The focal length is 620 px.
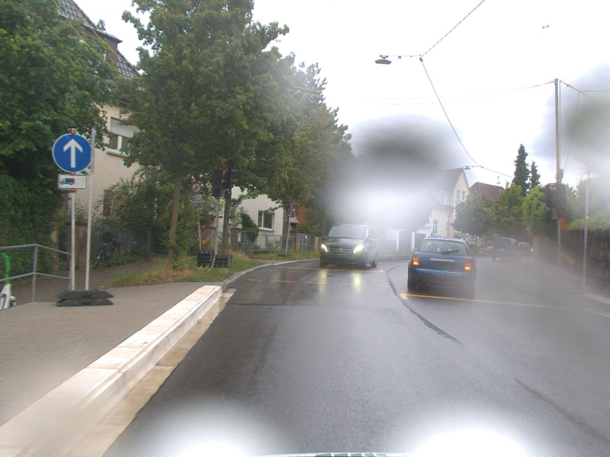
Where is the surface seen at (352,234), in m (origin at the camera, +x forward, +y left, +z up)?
(28.19, -2.16, -0.28)

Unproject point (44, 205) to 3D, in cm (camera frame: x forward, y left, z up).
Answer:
(1627, 674, 56)

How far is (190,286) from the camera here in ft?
43.4

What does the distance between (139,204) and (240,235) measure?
1212 cm

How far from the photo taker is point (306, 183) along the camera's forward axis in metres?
32.7

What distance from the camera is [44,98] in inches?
634

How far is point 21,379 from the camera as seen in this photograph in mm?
5158

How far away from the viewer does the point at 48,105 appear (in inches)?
612

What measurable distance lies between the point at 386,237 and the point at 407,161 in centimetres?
1735

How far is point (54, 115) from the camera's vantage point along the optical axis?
50.0 ft

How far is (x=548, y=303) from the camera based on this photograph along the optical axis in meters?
14.7

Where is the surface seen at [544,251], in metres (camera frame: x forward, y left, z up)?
(28.09, -11.10, -1.02)

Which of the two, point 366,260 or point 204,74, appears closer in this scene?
point 204,74

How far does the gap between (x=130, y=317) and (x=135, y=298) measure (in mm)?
2656

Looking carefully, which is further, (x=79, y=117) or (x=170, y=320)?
(x=79, y=117)

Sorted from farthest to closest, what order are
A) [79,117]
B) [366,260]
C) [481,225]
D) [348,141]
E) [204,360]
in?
[481,225] → [348,141] → [366,260] → [79,117] → [204,360]

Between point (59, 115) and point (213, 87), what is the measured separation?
3.96 meters

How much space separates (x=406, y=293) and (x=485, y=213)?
53.7 metres

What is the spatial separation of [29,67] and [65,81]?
0.88 m

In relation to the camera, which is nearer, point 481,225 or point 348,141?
point 348,141

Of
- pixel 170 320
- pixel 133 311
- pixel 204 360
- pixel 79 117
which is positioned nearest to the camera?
pixel 204 360

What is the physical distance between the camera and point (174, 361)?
270 inches

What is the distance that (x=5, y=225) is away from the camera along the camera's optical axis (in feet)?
48.9
